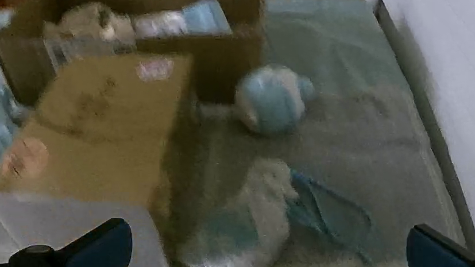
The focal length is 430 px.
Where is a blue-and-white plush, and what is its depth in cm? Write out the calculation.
Location: (271, 99)
Opposite edges: (255, 132), (287, 68)
Apparent size = sqrt((287 - 255)^2 + (132 - 68)^2) = 72 px
Physical size: about 4.8 cm
Depth = focal length * physical size / apparent size = 430 * 4.8 / 72 = 28.7 cm
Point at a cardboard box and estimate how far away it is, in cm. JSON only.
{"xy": [223, 60], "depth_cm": 29.9}
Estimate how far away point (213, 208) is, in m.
0.25
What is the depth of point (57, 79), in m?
0.26
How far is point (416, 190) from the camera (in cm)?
26.1
